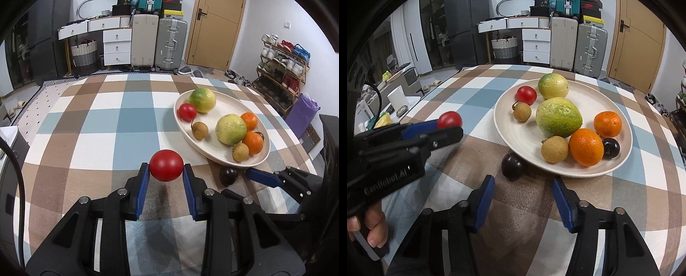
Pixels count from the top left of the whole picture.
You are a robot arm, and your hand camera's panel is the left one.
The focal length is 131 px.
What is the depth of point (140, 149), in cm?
17.9
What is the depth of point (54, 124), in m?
0.18
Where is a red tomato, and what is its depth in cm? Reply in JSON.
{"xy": [166, 168], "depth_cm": 10.8}
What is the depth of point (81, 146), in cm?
16.5
